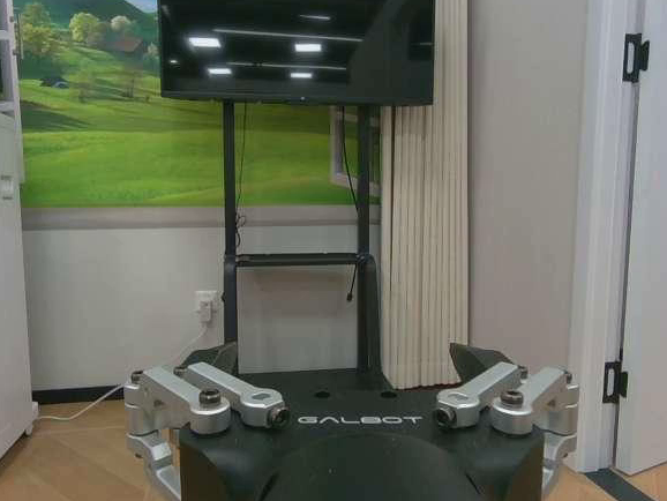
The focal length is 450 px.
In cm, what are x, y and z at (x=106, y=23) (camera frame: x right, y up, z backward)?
(-83.5, 83.6, -161.2)

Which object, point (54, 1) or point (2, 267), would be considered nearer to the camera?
point (2, 267)

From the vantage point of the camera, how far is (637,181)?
1.255 m

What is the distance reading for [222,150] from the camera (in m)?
1.751

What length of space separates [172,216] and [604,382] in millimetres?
1564

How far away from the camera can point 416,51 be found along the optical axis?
1611 mm

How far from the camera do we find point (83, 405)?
1694 millimetres

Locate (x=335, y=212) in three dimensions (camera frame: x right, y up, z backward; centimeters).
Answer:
(0.5, 15.6, -187.0)

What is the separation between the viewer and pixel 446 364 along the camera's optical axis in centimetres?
188.8

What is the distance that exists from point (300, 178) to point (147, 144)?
23.72 inches

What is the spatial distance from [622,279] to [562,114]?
51.6 cm

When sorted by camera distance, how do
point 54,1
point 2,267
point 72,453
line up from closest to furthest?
point 2,267, point 72,453, point 54,1

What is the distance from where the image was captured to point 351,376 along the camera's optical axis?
1.816 metres

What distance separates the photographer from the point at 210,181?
5.751 ft

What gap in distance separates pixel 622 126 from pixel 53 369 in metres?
2.098

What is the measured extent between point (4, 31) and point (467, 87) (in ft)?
5.684

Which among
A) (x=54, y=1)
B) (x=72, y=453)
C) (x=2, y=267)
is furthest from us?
(x=54, y=1)

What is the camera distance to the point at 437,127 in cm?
178.0

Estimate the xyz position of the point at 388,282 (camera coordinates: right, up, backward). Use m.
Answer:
(0.217, -0.126, -1.810)

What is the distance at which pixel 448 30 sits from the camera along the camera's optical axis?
5.731ft

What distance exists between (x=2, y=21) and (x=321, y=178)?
49.97 inches

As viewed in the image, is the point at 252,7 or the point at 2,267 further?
the point at 252,7
